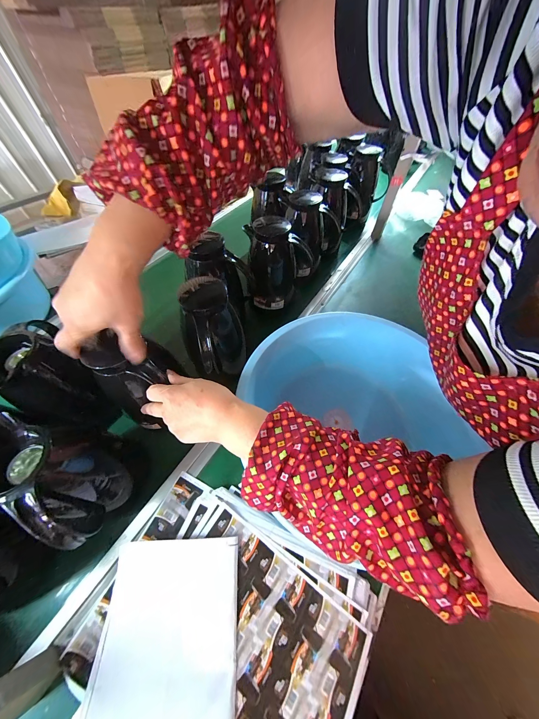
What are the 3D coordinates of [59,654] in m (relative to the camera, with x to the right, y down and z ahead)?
(-0.273, 0.383, 0.302)

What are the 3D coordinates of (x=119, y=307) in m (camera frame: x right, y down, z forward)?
(-0.158, -0.055, 0.245)

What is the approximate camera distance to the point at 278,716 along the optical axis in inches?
10.40

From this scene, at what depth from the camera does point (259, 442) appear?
0.228 metres

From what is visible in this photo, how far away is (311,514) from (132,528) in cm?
33.1

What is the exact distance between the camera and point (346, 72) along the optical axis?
190 mm

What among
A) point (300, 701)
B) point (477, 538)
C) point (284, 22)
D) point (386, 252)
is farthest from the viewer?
point (386, 252)

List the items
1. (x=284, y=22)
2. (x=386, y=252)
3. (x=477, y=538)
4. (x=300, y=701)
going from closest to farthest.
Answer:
1. (x=477, y=538)
2. (x=284, y=22)
3. (x=300, y=701)
4. (x=386, y=252)

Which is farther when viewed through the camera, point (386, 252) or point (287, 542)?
point (386, 252)

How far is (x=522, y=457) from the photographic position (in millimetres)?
166

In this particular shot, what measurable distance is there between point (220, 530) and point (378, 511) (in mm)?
276

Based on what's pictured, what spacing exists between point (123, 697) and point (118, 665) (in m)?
0.027

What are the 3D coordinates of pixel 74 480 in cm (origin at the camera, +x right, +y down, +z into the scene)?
(-25.9, 16.0, 30.7)

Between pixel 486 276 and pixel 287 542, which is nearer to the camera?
pixel 486 276

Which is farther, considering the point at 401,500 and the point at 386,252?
the point at 386,252

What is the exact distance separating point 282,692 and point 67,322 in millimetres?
491

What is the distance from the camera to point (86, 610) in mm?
327

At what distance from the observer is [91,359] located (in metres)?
0.317

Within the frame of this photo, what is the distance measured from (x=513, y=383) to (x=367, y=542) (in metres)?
0.175

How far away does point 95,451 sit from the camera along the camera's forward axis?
34.4 cm

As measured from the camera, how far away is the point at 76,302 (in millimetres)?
237

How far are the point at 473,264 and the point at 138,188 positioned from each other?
0.304 m

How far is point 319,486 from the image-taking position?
20.7 cm
